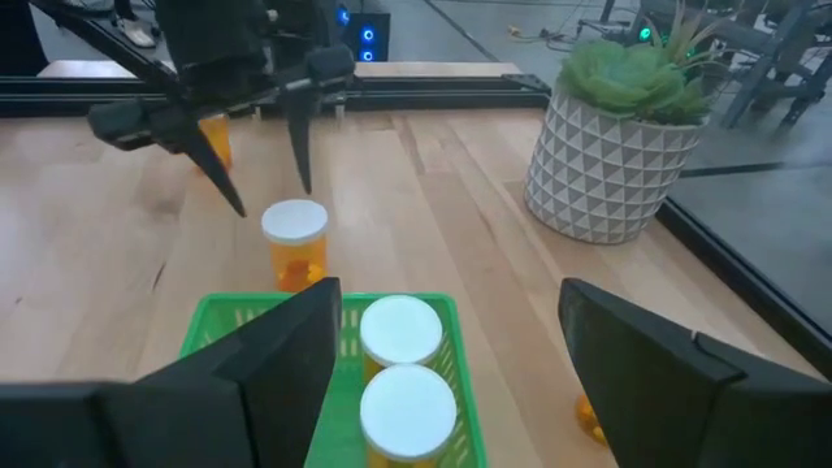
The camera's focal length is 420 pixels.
So is the round white cap located at (399,329) closer to the fingertips, or the basket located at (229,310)?
round white cap
Is the pill bottle located at (295,219) still farther away than 40 cm along the line the tool tip is pointing? Reply YES or NO.
NO
Should the hand be moved left or right to match up with the pill bottle located at (295,219)?
left
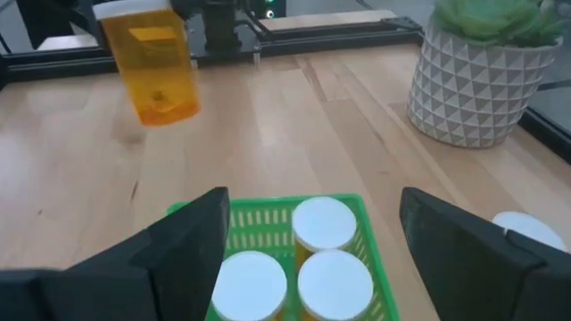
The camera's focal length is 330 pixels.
So is the basket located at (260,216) closer to the fingertips, or the green leafy plant?
basket
Is the white cap located at (334,279) still farther away than 5 cm along the line the tool tip is pointing? Reply YES or NO.
YES
Should the hand be moved left or right to match up with the white cap located at (334,279)?
right
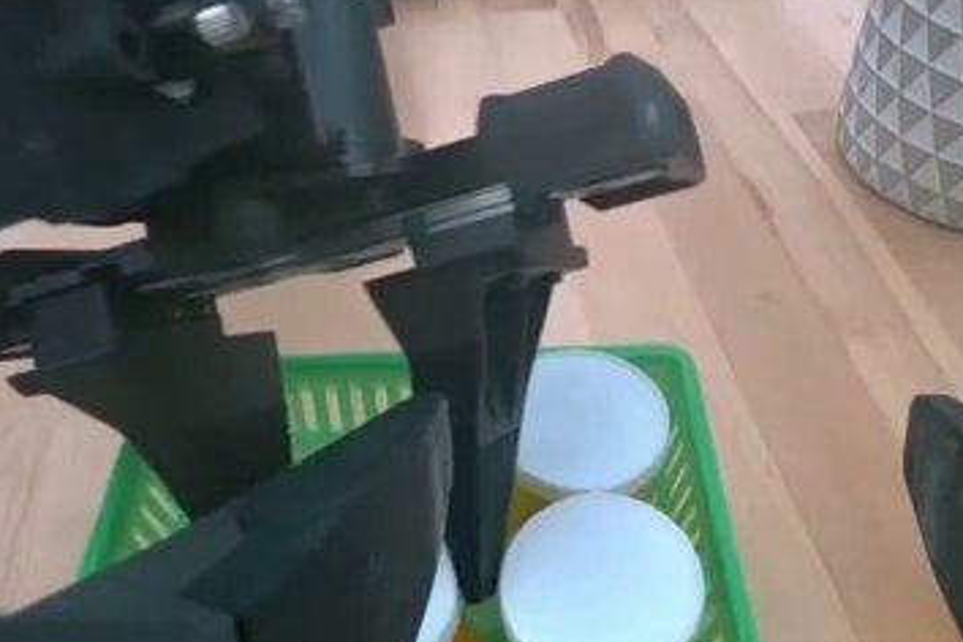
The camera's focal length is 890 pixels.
Is the basket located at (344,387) still farther away than 10 cm along the line the tool tip is pointing? Reply YES or NO.
YES
Should the hand be moved left or right to match up with the basket?
left
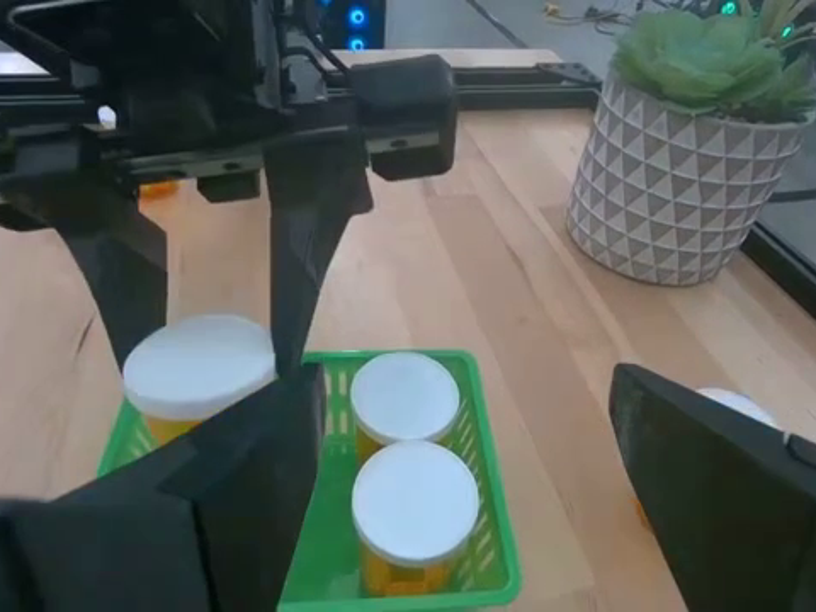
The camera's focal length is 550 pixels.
Is the round white cap located at (413,493) still farther away than 10 cm along the line the tool tip is pointing? Reply YES or NO.
NO
Should the hand be moved left or right to match up with the basket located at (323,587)?
left
